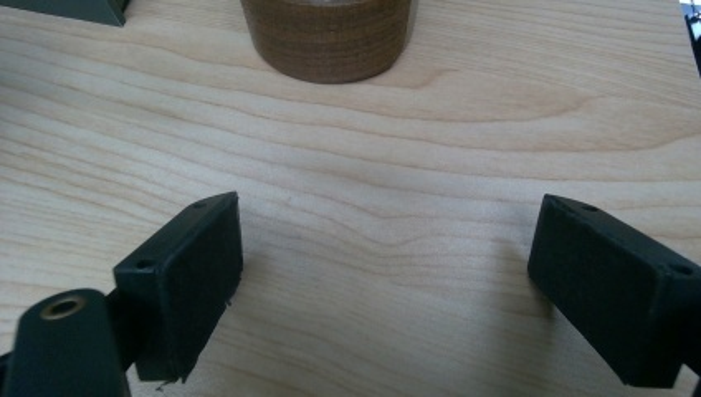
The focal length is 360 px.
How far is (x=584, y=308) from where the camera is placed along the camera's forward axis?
72mm

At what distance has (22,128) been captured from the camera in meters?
0.13

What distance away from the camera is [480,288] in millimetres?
99

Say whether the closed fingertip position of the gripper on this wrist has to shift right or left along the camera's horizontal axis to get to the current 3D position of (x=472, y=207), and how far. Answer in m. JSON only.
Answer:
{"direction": "right", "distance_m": 0.029}

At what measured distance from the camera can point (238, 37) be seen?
147 millimetres

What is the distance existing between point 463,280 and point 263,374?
0.192 ft

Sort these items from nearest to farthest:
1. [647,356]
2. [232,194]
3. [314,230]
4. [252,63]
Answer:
[647,356] → [232,194] → [314,230] → [252,63]

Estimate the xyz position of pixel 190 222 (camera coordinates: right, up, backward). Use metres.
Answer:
(-0.032, -0.005, -0.072)

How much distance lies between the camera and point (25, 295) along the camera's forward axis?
9.9 cm

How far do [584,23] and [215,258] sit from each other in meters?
0.17

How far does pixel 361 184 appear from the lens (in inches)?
4.51

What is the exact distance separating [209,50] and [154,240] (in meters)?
0.10

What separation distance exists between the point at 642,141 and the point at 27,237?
200mm

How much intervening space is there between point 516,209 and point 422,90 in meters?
0.06

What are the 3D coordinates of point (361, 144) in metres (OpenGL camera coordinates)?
(0.004, 0.018, -0.122)

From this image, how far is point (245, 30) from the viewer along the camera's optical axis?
5.87 inches

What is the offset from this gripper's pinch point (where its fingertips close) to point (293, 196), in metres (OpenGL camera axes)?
(-0.027, 0.007, -0.001)

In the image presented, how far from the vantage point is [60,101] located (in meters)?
0.13

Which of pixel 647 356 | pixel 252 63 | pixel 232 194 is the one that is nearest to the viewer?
pixel 647 356

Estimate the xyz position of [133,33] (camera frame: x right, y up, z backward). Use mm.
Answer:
(-91, 69, -149)

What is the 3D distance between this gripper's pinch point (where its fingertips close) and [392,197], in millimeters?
8

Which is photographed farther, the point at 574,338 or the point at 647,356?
the point at 574,338

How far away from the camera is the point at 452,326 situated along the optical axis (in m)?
0.10

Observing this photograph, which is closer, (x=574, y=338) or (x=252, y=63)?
(x=574, y=338)

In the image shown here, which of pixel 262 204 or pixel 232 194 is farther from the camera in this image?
pixel 262 204

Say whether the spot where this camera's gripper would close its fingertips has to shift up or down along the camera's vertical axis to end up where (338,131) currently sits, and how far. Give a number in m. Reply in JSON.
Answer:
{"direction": "up", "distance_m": 0.030}

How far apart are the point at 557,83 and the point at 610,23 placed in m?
0.05
